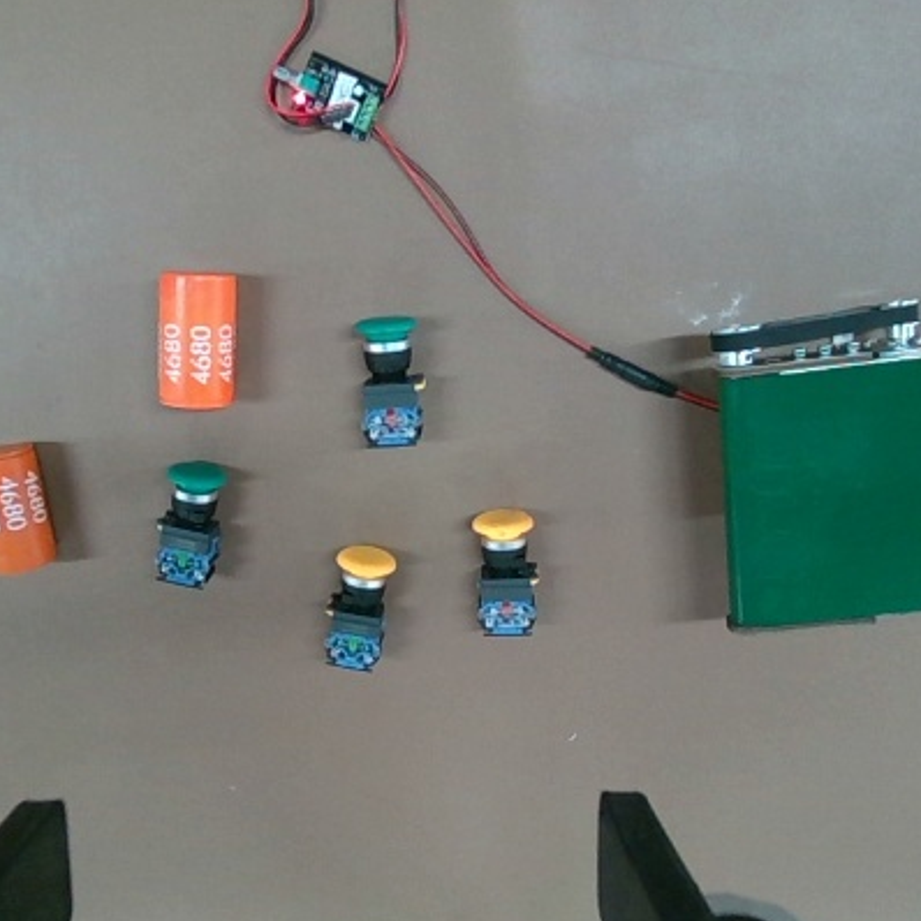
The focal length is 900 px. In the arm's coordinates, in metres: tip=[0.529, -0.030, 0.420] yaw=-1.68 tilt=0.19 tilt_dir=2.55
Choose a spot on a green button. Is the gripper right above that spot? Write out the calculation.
Green button: pixel (195, 477)
Where the gripper would land: (437, 406)
Gap right in the picture ≈ -0.154 m
Gap up in the picture ≈ -0.040 m
Picture right, in the arm's axes = (cos(yaw), sin(yaw)) = (cos(-1.68), sin(-1.68)) = (-0.109, -0.994)
Picture up, in the arm's axes = (-sin(yaw), cos(yaw)) = (0.994, -0.109)
Move = gap right * picture right + gap up * picture up = -0.154 * (-0.109, -0.994) + (-0.040) * (0.994, -0.109) = (-0.023, 0.157) m
Goal = tip + move = (0.529, -0.030) + (-0.023, 0.157) = (0.506, 0.127) m
Distance to move = sqrt((-0.023)^2 + 0.157^2) = 0.159 m
Lined up (within 0.02 m)? 0.159 >= 0.02, so no
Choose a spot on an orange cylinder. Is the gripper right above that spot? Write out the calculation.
Orange cylinder: pixel (195, 304)
Where the gripper would land: (437, 406)
Gap right in the picture ≈ -0.141 m
Gap up in the picture ≈ 0.070 m
Picture right, in the arm's axes = (cos(yaw), sin(yaw)) = (cos(-1.68), sin(-1.68)) = (-0.109, -0.994)
Picture up, in the arm's axes = (-sin(yaw), cos(yaw)) = (0.994, -0.109)
Move = gap right * picture right + gap up * picture up = -0.141 * (-0.109, -0.994) + 0.070 * (0.994, -0.109) = (0.085, 0.133) m
Goal = tip + move = (0.529, -0.030) + (0.085, 0.133) = (0.614, 0.103) m
Distance to move = sqrt(0.085^2 + 0.133^2) = 0.158 m
Lined up (within 0.02 m)? 0.158 >= 0.02, so no
